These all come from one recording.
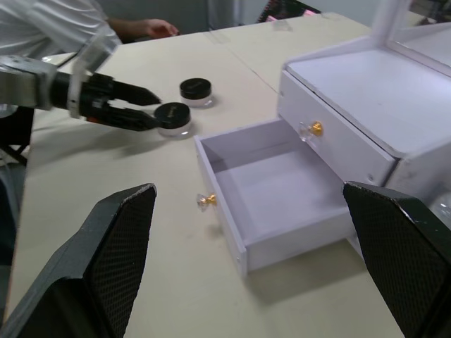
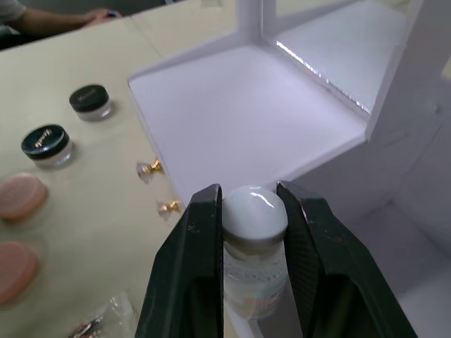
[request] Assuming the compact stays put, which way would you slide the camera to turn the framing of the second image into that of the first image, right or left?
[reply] left
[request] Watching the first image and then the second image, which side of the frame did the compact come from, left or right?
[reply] right
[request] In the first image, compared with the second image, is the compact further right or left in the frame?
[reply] right
